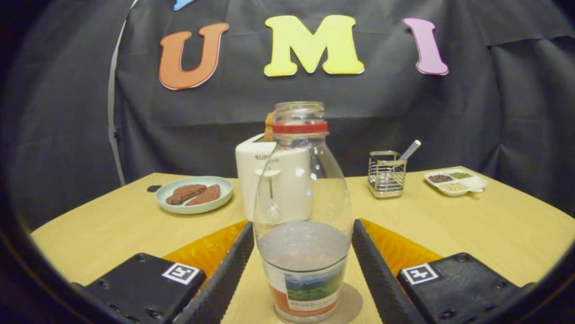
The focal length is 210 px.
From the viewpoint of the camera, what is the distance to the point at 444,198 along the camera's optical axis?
0.34 metres

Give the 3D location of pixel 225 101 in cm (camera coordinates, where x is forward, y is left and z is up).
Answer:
(66.1, 21.4, 23.1)

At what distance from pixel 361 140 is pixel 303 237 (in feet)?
1.97

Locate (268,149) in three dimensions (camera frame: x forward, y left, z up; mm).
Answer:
(313, 29, 22)

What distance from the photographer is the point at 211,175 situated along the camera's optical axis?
28.16 inches

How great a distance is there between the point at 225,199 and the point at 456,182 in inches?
21.71

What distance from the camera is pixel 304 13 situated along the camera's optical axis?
1.907ft

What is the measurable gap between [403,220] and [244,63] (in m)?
0.70

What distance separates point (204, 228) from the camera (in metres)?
0.32

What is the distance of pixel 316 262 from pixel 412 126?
27.40 inches

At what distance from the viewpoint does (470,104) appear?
1.875 ft

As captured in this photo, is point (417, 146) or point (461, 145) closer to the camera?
point (417, 146)

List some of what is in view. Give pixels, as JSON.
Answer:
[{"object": "table", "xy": [480, 226]}]

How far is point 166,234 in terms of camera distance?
11.37 inches

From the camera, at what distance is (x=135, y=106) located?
69.1cm

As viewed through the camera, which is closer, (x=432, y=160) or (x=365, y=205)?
(x=365, y=205)

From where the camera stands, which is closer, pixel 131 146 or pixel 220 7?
pixel 220 7

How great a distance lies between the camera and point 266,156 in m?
0.31
